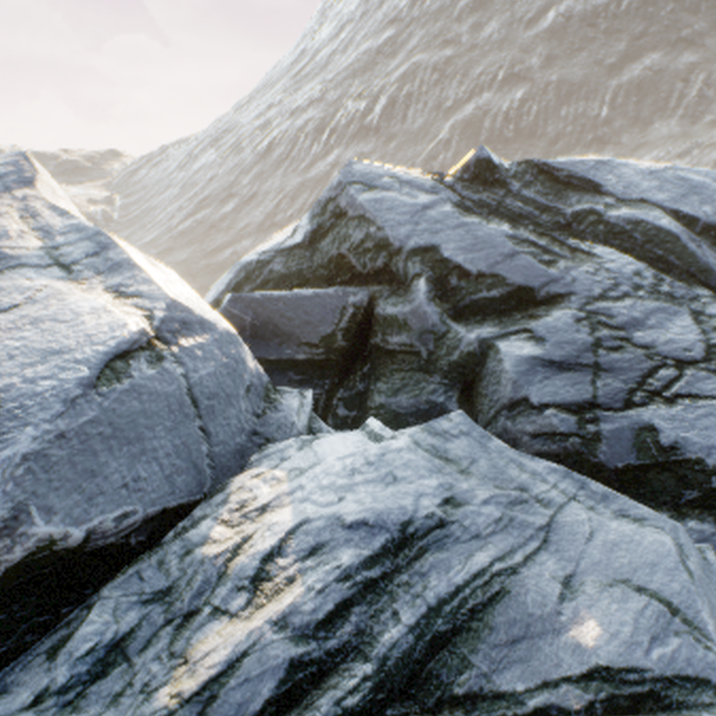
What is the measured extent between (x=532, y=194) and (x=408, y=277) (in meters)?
3.67

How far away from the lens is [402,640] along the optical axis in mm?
5275

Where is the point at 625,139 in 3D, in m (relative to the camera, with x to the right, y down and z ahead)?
(27.65, -22.20, 72.11)

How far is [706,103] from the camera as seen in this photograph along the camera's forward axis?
71429 mm

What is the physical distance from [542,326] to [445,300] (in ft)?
6.25

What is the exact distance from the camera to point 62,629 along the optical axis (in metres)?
6.10

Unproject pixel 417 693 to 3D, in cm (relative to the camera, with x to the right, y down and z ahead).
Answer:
(47, 264, 509)

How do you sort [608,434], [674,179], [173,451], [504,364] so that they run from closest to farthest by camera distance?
[173,451] → [608,434] → [504,364] → [674,179]

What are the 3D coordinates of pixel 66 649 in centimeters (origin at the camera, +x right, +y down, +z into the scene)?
(-257, 258, 582)

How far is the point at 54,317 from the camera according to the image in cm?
805

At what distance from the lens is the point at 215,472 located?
7571 millimetres

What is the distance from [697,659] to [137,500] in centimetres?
507

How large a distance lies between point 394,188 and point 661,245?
512 centimetres

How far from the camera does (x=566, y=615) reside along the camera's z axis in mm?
5516

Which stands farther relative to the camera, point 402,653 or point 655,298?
point 655,298

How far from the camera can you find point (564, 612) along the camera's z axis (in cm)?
554

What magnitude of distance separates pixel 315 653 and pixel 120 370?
3688mm

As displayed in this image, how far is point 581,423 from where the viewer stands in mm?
9029

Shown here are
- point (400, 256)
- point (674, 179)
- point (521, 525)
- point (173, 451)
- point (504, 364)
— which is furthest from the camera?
point (674, 179)

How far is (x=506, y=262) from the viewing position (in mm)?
11811

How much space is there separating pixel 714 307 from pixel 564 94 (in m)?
74.9

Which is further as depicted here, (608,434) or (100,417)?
(608,434)

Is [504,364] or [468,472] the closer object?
[468,472]
